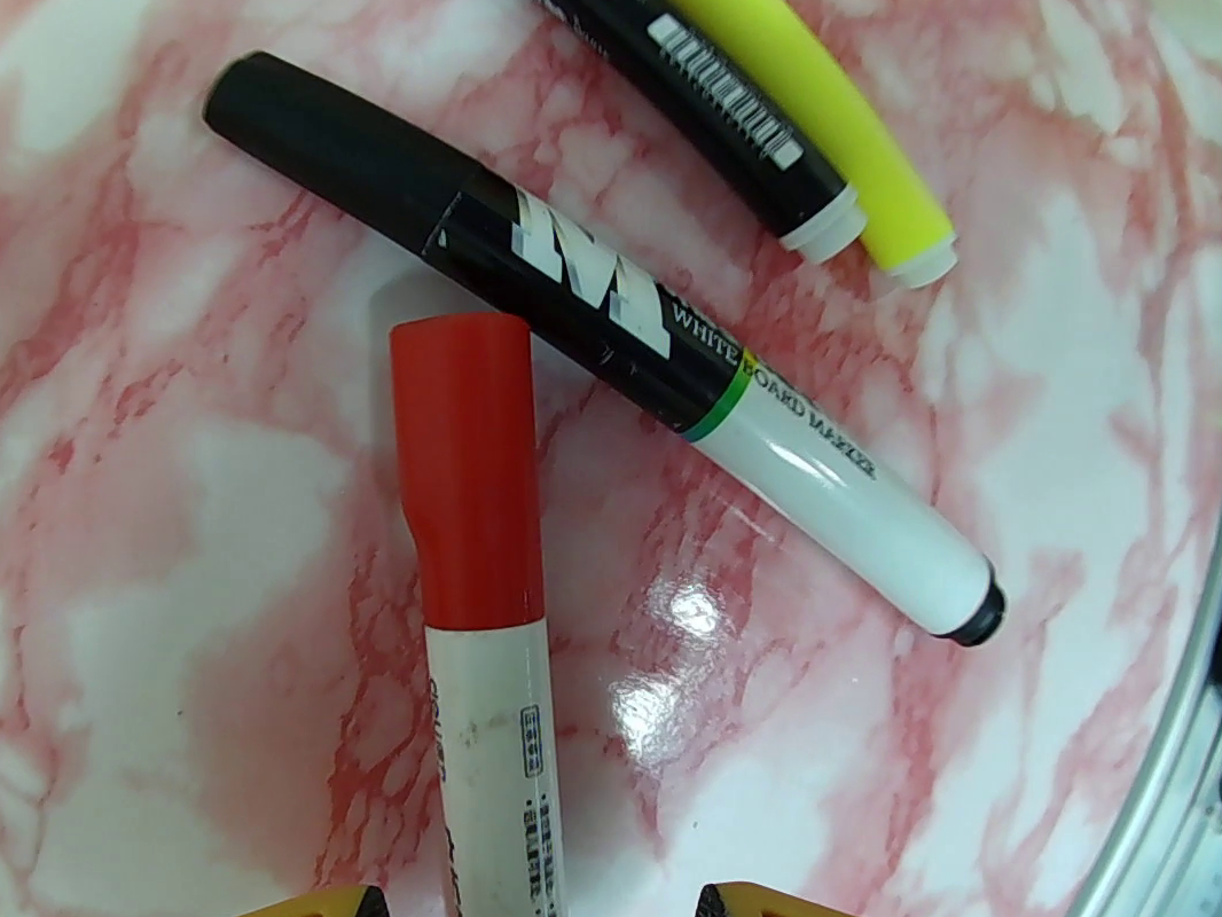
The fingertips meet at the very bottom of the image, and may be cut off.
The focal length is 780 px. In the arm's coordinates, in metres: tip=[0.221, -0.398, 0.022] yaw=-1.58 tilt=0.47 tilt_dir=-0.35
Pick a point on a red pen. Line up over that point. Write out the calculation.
Red pen: pixel (499, 737)
Where the gripper would land: (494, 886)
Offset right in the picture ~ 0.001 m
Offset up in the picture ~ 0.021 m
Picture right, in the arm's axes = (cos(yaw), sin(yaw)) = (cos(-1.58), sin(-1.58)) = (-0.009, -1.000)
Picture up, in the arm's axes = (-sin(yaw), cos(yaw)) = (1.000, -0.009)
Move = offset right * picture right + offset up * picture up = 0.001 * (-0.009, -1.000) + 0.021 * (1.000, -0.009) = (0.021, -0.001) m
Goal = tip + move = (0.221, -0.398) + (0.021, -0.001) = (0.242, -0.399) m
Length of the move = sqrt(0.021**2 + (-0.001)**2) = 0.021 m
Lined up already (within 0.02 m)? 0.021 >= 0.02, so no
